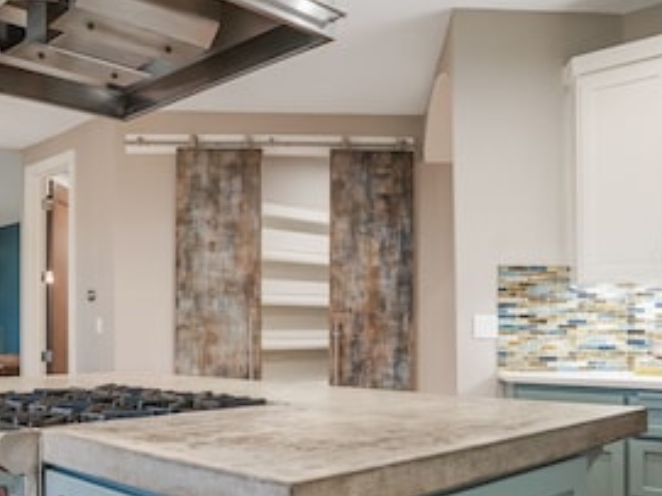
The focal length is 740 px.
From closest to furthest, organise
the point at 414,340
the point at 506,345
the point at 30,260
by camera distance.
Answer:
the point at 506,345 → the point at 414,340 → the point at 30,260

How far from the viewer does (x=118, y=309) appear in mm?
5089

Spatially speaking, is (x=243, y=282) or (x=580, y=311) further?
(x=243, y=282)

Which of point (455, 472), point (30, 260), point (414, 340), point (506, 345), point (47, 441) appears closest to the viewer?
point (455, 472)

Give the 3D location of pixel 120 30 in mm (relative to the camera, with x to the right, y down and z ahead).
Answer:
(-458, -480, 1810)

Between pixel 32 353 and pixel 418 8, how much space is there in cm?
461

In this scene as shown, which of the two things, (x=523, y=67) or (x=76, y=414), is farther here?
(x=523, y=67)

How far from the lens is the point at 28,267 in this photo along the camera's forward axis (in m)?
6.43

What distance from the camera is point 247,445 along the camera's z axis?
45.4 inches

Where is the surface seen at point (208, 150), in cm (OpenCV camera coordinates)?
(-78, -63, 521)

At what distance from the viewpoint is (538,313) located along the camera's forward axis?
3426mm

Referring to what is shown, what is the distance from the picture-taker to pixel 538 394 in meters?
3.06

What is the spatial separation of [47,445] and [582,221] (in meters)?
2.52

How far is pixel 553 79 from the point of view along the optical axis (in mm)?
3496

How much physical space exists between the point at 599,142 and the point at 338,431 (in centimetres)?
238

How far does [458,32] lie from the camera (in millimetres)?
3575

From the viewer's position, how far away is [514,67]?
11.6 feet

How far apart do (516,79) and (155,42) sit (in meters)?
2.10

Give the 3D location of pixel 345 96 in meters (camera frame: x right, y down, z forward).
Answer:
(0.12, -0.95, 4.91)

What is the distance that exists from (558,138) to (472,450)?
8.70 feet

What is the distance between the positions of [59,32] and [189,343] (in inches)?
135

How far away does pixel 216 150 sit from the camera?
5208 mm
